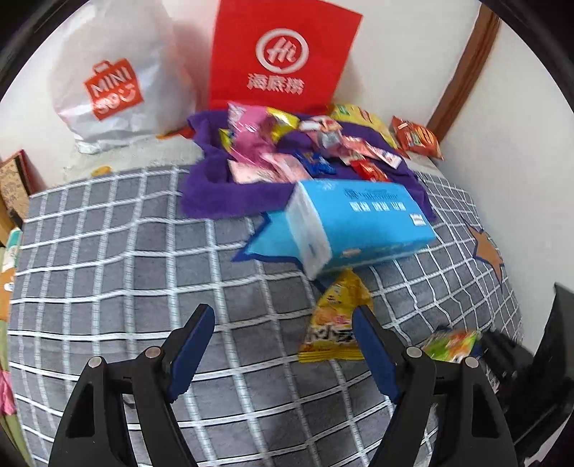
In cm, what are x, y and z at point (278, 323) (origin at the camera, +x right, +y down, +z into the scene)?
(-0.4, 6.3, 18.3)

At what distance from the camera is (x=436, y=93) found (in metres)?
0.440

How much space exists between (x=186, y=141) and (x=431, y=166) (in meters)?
0.604

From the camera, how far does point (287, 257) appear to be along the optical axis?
8.77 inches

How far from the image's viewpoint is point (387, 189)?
23.1 cm

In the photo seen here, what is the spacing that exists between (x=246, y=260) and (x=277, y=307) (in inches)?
2.10

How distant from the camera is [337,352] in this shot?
172mm

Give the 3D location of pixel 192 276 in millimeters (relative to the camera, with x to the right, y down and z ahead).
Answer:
(-83, 25, 190)

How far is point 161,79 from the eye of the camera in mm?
211

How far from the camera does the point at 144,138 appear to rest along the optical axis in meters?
0.288

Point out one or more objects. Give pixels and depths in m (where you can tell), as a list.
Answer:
- red paper bag (283,58)
- yellow triangular snack packet (335,323): 0.165 m
- light blue tissue pack (359,230): 0.186 m
- purple cloth (212,194): 0.208 m
- grey checked bedcover (108,280): 0.162 m

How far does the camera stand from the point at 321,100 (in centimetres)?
33.9

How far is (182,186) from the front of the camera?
0.236 metres

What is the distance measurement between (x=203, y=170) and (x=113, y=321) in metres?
0.175

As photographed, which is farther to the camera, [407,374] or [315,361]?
[315,361]

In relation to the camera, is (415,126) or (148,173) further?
(415,126)

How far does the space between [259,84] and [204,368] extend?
15.86 inches

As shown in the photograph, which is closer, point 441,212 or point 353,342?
point 353,342
